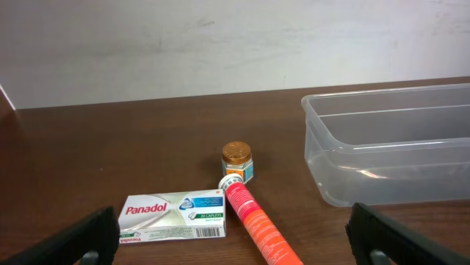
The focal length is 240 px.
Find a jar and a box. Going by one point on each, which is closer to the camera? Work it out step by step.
Jar: pixel (237, 161), depth ≈ 31.7 cm
Box: pixel (178, 216), depth ≈ 26.6 cm
Depths: 26.6 < 31.7
Closer: box
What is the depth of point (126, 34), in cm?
54.5
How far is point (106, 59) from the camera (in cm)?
57.4
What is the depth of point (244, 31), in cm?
55.0
